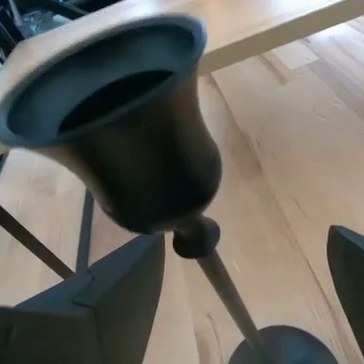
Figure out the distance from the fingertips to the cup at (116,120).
Around 7.9 cm
